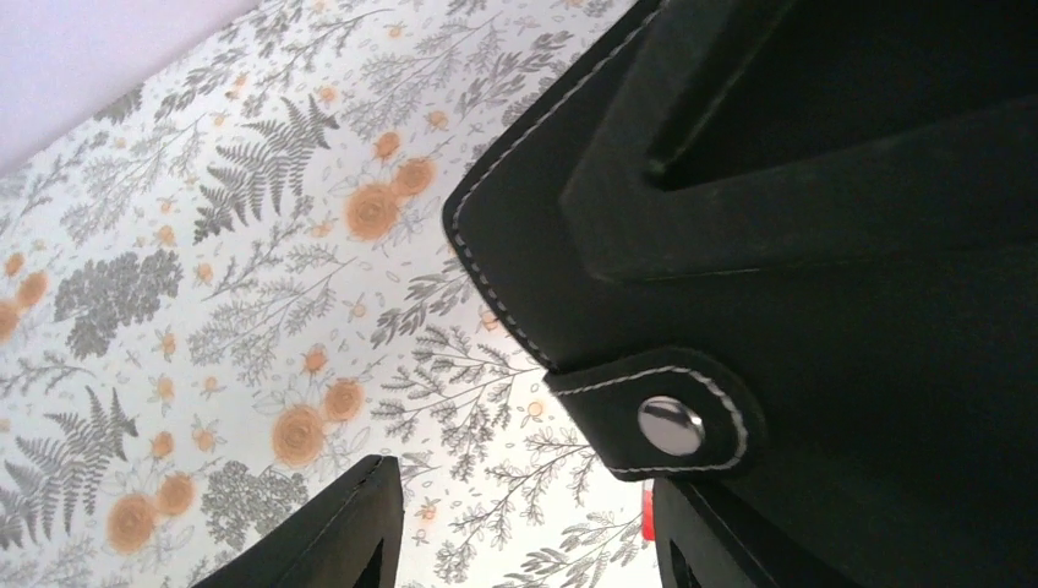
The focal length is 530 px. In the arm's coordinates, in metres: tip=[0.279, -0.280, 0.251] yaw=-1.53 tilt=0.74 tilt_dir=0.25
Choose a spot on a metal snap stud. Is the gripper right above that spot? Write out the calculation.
Metal snap stud: at (668, 422)
Going straight down, the gripper lands at: (610, 455)
Gap right in the image ≈ 0.023 m
Gap up in the image ≈ 0.009 m
Image right, in the arm's axes = (cos(yaw), sin(yaw)) = (cos(-1.53), sin(-1.53)) = (0.041, -0.999)
Image up, in the arm's axes = (-sin(yaw), cos(yaw)) = (0.999, 0.041)
Move = gap right · image right + gap up · image up = 0.023 · (0.041, -0.999) + 0.009 · (0.999, 0.041) = (0.010, -0.023) m
New position = tip + move = (0.279, -0.280) + (0.010, -0.023) = (0.289, -0.303) m
Distance to move = √(0.010² + (-0.023)²) = 0.025 m
Lined up (within 0.02 m)? 0.025 ≥ 0.02, so no
